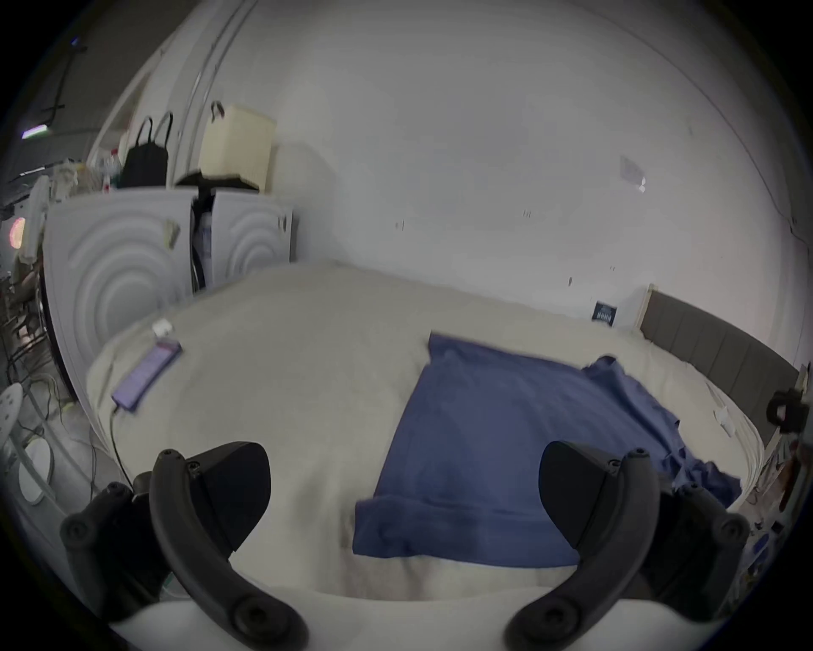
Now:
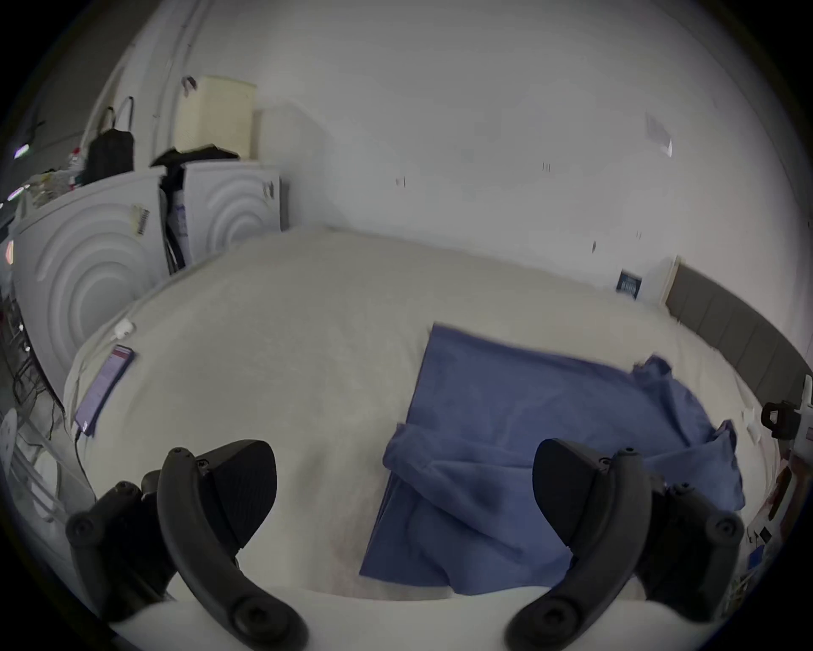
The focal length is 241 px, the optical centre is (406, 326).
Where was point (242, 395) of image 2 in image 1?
[293, 380]
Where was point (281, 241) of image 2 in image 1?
[296, 270]
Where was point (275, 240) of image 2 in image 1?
[290, 268]
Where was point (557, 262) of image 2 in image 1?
[536, 297]
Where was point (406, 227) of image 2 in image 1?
[402, 266]
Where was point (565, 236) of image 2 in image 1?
[544, 273]
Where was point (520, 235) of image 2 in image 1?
[503, 274]
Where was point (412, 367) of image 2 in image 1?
[415, 367]
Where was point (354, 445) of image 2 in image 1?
[380, 410]
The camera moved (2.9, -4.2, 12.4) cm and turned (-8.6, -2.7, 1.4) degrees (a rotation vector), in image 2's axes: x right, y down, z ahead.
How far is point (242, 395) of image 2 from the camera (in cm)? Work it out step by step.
Same point in image 1: (293, 380)
Lens distortion: too large to triangulate
Depth ≈ 21.7 cm
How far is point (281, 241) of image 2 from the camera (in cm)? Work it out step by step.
Same point in image 1: (296, 270)
Lens distortion: too large to triangulate
Depth ≈ 74.7 cm
